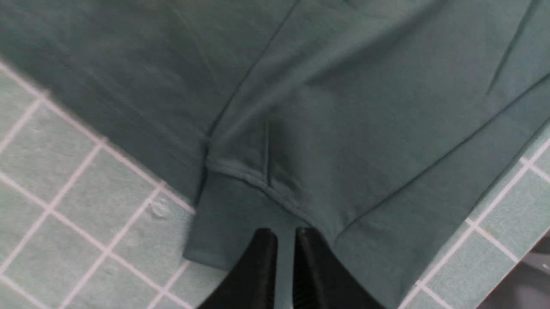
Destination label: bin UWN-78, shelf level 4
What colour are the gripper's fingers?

The gripper's fingers are black.

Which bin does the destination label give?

Bin UWN-78

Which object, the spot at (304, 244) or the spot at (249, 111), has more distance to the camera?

spot at (249, 111)

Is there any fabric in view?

Yes, there is.

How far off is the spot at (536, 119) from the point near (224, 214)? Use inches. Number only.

7.4

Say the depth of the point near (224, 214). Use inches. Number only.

8.7

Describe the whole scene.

A dark green cloth lies folded and creased across a surface of pale grey-green tiles with lighter grout lines. Two dark gripper fingers reach in from the bottom edge, over the cloth. A dark object is partly visible in the bottom right corner.

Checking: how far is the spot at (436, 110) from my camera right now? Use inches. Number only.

8.8

